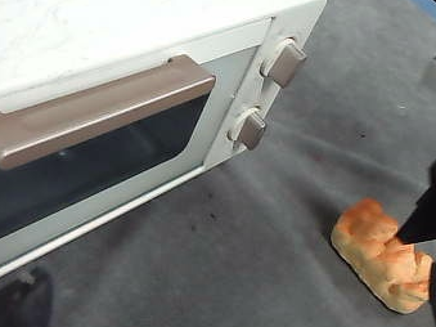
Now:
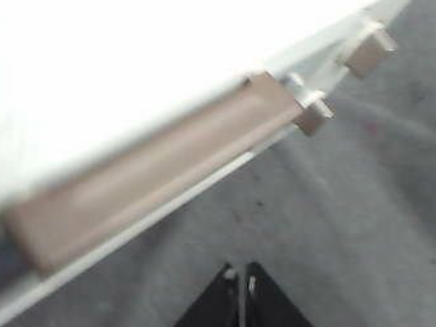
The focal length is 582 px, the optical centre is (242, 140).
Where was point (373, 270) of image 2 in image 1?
[318, 272]
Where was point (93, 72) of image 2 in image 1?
[42, 37]
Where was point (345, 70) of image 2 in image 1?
[275, 87]
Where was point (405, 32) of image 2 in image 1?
[345, 82]
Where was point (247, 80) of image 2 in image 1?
[170, 59]
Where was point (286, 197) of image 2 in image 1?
[237, 210]
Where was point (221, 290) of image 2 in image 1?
on the gripper
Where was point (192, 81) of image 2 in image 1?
[120, 48]
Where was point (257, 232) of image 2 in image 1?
[210, 237]
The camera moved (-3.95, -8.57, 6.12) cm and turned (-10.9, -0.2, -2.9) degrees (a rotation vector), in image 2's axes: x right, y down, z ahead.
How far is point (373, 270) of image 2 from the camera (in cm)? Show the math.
Same point in image 1: (318, 272)
Lens distortion: small
Corrected for the turn = (318, 272) rotated by (10.9, 0.2, 2.9) degrees = (314, 163)
Parallax in y = 163 - 270 = -107 px
Pixels from centre = 163 - 140 = 23 px
Depth = (focal length * move down - pixels from centre * move ahead) / parallax = (582 * (-8.57) - 23 * 6.12) / (-107) = (-4987.74 - 140.76) / (-107) = -5128.5 / (-107) = 47.9 cm
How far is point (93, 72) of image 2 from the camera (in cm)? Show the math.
Same point in image 1: (42, 37)
Lens distortion: small
Corrected for the turn = (42, 37) rotated by (10.9, 0.2, 2.9) degrees = (42, -93)
Parallax in y = -93 - 72 = -165 px
Pixels from centre = -93 - 140 = -233 px
Depth = (focal length * move down - pixels from centre * move ahead) / parallax = (582 * (-8.57) - (-233) * 6.12) / (-165) = (-4987.74 - (-1425.96)) / (-165) = -3561.78 / (-165) = 21.6 cm
